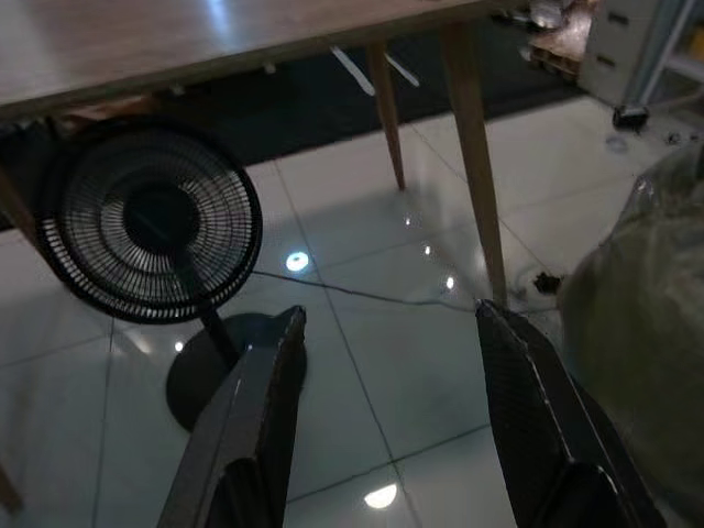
Pixel column 100, row 355 sits 41.1 inches from the camera.
Pixel column 504, row 386 sits 3.6 inches from the camera.
Pixel column 151, row 387 sits 38.4 inches from the camera.
Pixel column 107, row 219 sits 25.5 inches from the camera.
Pixel column 462, row 272 sits 45.8 inches from the camera.
